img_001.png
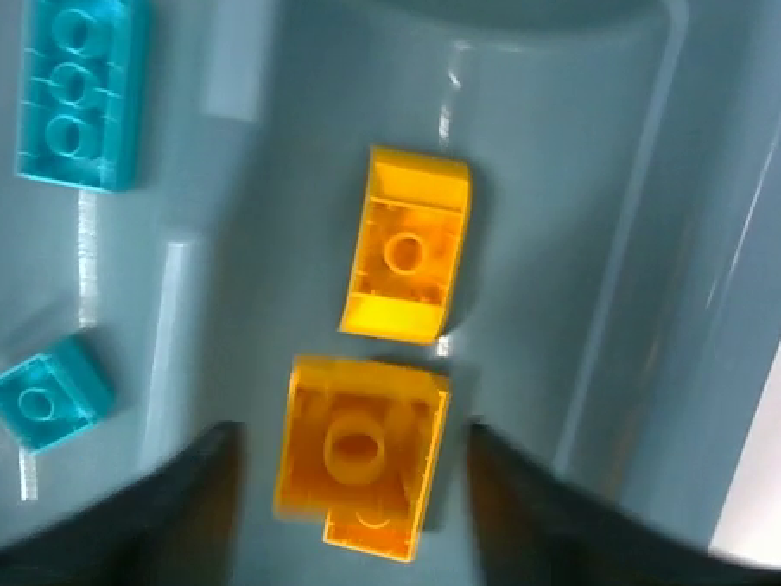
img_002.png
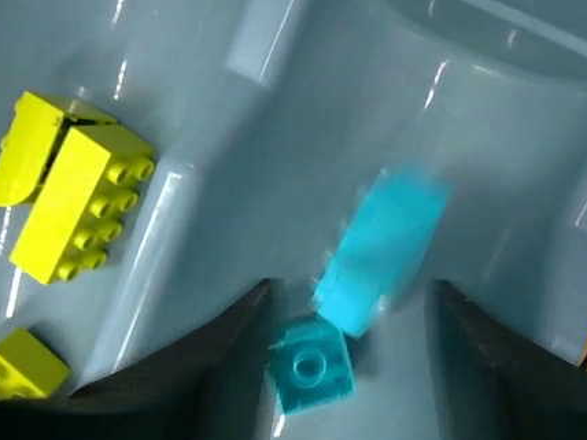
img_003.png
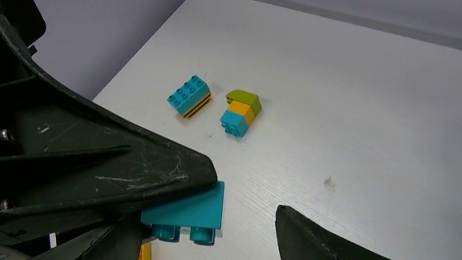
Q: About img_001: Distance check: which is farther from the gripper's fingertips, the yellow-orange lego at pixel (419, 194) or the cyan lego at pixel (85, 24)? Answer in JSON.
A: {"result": "cyan lego"}
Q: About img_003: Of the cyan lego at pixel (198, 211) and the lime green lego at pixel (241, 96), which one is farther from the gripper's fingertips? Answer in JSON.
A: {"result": "lime green lego"}
